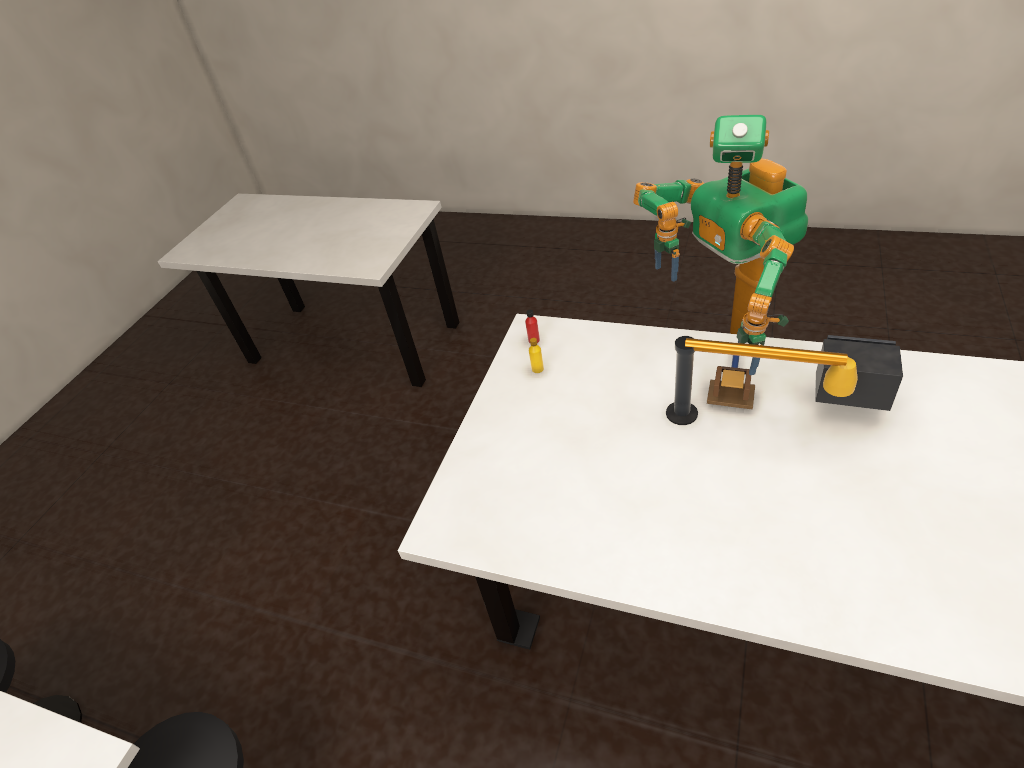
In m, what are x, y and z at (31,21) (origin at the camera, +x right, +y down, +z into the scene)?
(-2.621, -1.978, 3.557)

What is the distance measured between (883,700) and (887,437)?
905mm

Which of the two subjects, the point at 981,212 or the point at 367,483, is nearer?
the point at 367,483

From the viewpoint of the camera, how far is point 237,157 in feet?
16.623

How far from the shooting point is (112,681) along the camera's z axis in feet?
8.361

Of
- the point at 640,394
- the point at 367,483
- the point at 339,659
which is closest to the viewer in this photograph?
the point at 640,394

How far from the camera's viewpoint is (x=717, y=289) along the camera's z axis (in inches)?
148.46

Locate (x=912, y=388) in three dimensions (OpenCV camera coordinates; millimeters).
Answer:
(1245, 14, 2027)

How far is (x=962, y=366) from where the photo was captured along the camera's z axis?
81.18 inches

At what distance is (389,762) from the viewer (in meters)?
2.196

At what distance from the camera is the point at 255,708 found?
2392mm

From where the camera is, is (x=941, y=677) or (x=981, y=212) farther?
(x=981, y=212)

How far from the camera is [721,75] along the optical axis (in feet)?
11.959

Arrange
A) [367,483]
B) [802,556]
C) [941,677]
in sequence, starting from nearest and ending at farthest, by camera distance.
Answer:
[941,677]
[802,556]
[367,483]

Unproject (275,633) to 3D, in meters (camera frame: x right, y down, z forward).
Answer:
(-0.942, 0.994, 2.598)

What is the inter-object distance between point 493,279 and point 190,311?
6.798ft

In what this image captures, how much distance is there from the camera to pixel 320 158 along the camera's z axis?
4926 millimetres

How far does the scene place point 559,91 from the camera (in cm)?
399.7

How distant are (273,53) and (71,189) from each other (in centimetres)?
158.1

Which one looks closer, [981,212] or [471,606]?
[471,606]

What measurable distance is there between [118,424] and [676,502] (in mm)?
3231

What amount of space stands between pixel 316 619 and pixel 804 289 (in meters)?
3.026

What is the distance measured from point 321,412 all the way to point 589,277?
1.789 meters
